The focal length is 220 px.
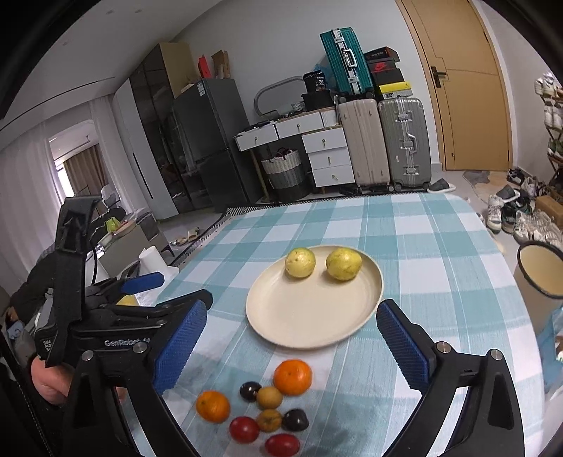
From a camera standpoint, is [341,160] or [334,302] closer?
[334,302]

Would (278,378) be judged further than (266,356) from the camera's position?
No

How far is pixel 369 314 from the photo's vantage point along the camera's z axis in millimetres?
229

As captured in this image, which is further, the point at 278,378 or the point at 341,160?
the point at 341,160

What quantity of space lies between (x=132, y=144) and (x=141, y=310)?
3.42 meters

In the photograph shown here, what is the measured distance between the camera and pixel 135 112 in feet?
6.36

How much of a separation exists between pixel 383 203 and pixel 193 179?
2439 millimetres

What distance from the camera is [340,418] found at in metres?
0.15

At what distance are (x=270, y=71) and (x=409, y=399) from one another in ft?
8.07

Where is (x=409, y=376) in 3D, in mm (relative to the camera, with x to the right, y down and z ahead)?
(50, 56, 68)

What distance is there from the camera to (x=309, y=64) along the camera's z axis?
1527 millimetres

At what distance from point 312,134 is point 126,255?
1.57 m

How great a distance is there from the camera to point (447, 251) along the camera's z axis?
293 millimetres

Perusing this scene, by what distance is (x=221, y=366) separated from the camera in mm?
245

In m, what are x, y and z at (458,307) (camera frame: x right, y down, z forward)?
(0.213, 0.082, 0.206)

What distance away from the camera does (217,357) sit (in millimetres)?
259

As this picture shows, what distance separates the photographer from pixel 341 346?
0.23 meters
